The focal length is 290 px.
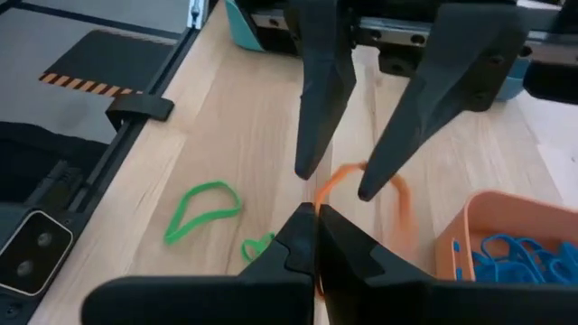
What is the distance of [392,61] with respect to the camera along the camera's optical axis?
0.152 m

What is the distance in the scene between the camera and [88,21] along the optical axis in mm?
1630

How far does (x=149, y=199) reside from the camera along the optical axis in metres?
0.236

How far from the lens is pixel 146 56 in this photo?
1.505m

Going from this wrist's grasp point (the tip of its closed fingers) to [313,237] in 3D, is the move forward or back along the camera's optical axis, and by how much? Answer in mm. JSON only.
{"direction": "back", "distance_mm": 35}

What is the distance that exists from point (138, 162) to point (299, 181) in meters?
0.142

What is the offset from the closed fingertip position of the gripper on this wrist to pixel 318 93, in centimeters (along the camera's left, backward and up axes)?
(-0.2, -1.8, 4.9)

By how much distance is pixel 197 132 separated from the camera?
28.1 cm

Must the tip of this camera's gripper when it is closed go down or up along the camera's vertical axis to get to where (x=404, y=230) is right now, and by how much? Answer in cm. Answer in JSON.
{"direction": "down", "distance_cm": 3.8}

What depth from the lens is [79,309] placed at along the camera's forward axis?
18.6 cm

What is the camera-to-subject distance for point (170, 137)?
274 mm

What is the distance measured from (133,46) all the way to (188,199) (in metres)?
1.637

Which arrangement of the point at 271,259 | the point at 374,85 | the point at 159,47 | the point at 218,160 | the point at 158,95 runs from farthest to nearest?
the point at 159,47
the point at 374,85
the point at 158,95
the point at 218,160
the point at 271,259

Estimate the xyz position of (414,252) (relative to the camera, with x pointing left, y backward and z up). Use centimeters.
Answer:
(-10.1, -23.7, -7.2)

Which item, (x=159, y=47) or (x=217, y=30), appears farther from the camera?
(x=159, y=47)

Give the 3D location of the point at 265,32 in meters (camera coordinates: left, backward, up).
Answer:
(0.015, -0.180, 0.081)

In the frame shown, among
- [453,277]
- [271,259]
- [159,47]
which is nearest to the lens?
[271,259]

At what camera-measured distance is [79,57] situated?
4.743ft

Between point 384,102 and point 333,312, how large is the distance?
29.6cm

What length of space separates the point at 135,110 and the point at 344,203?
0.214 metres

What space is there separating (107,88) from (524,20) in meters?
1.586

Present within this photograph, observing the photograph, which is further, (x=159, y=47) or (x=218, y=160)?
(x=159, y=47)

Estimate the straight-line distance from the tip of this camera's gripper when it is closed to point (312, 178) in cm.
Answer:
15.8

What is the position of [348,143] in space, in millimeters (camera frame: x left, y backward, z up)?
(-59, -296, 21)

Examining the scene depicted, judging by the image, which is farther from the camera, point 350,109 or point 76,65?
point 76,65

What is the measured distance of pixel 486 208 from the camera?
0.712 feet

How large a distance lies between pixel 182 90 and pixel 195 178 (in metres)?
0.113
